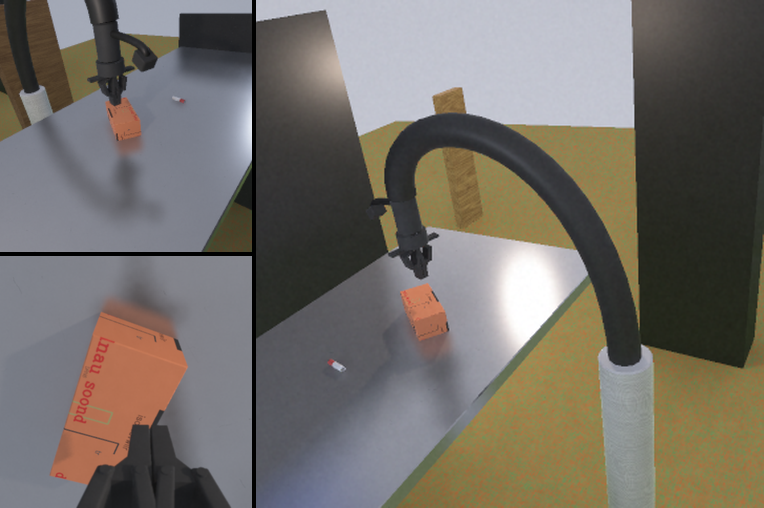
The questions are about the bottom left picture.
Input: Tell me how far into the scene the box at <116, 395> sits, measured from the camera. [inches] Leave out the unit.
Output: 7.0
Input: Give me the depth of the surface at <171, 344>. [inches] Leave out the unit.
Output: 7.5
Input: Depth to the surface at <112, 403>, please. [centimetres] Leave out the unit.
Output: 18.1
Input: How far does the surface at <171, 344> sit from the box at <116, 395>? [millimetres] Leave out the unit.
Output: 55
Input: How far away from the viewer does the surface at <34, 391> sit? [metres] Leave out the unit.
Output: 0.235
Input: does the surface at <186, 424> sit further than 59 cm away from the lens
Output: no
